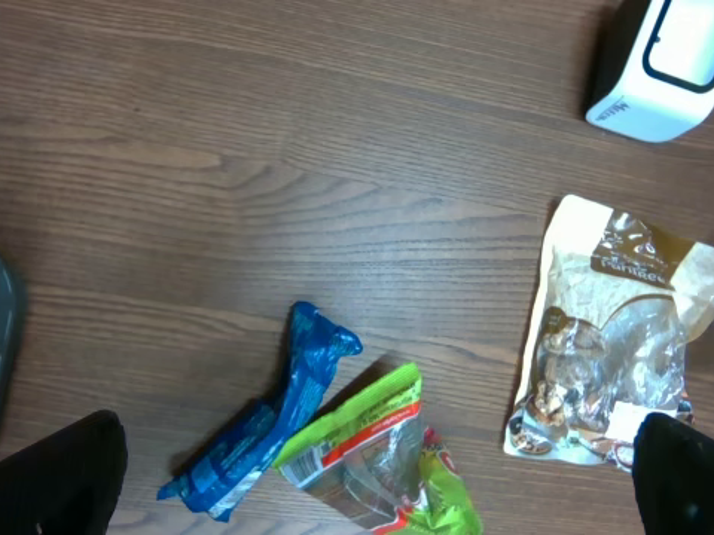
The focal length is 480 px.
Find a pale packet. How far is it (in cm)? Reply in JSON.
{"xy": [635, 284], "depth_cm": 45.1}
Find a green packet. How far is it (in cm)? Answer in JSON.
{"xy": [365, 459], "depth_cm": 34.6}
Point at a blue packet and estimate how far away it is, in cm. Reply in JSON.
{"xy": [216, 480], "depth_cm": 34.3}
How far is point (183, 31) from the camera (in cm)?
38.6
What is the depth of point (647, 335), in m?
0.451
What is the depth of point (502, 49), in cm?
43.4
